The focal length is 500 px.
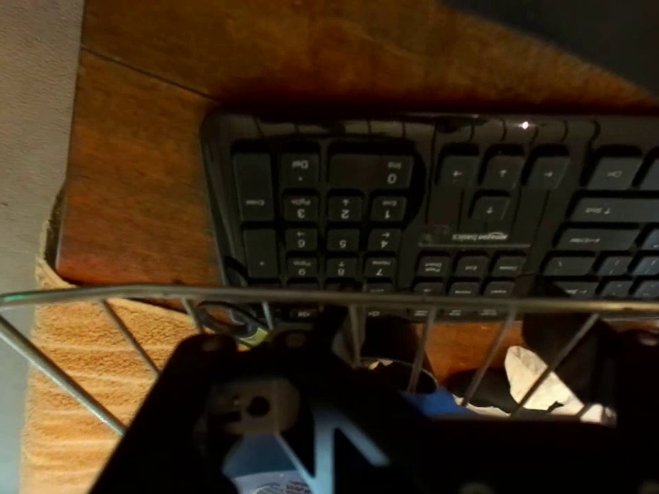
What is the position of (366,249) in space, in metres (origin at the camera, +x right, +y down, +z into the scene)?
(0.018, 0.001, 0.240)

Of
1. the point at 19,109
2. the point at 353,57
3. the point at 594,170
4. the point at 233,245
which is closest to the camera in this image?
the point at 353,57

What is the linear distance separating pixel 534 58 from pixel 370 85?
62 mm

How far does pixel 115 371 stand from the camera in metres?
0.34

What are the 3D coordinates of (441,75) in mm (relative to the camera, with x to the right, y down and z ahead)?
(43, -65, 191)

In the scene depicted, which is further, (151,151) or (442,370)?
(442,370)

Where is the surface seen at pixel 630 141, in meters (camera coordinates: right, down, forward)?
(0.124, -0.043, 0.203)

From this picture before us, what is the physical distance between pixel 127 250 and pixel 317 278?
0.10 meters

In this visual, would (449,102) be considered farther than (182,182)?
No

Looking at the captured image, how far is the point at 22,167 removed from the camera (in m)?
1.18

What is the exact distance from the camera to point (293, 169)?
203 mm

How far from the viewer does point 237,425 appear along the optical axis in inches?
4.00

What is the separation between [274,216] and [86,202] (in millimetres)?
92

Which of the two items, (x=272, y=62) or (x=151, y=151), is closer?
(x=272, y=62)

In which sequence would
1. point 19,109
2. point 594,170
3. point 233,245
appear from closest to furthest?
point 594,170, point 233,245, point 19,109

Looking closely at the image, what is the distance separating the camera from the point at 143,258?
0.27 meters

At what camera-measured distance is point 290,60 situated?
0.19m

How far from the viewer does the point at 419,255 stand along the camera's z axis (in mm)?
245

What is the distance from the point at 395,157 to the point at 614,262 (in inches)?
5.40

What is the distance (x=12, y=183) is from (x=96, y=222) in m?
1.16

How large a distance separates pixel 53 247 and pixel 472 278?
0.744ft

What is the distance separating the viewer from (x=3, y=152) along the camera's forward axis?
1.15 m

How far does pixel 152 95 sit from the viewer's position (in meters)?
0.20
